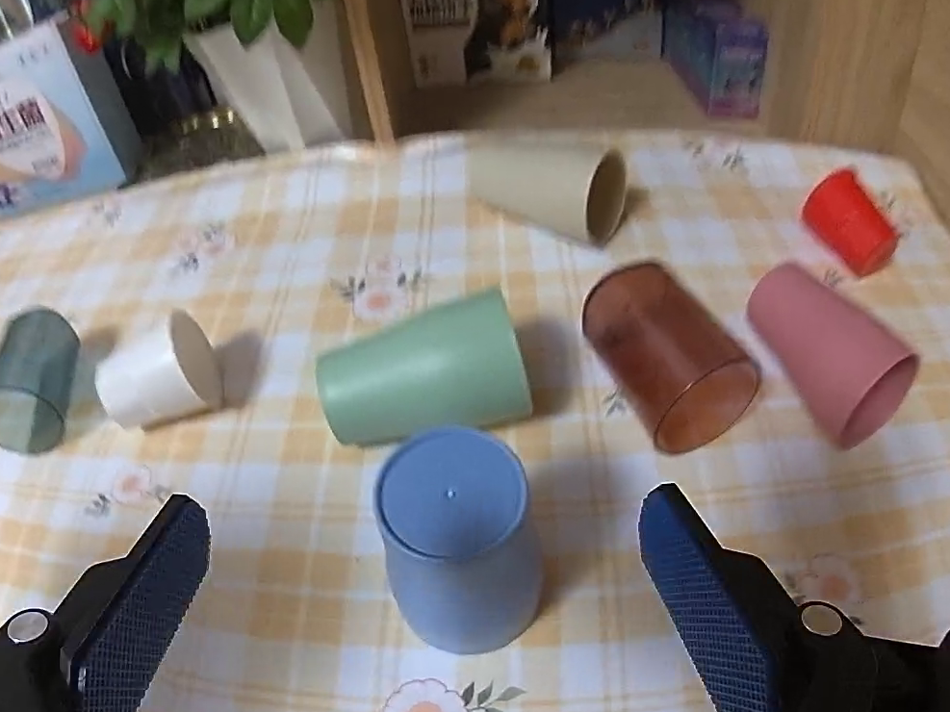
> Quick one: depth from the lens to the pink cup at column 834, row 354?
0.263m
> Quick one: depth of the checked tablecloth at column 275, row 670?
0.253m
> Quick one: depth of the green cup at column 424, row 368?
0.294m
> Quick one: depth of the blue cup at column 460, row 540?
0.185m
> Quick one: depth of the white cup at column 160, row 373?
0.327m
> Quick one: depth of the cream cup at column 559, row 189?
0.387m
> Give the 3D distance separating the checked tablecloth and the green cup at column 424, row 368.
0.168m
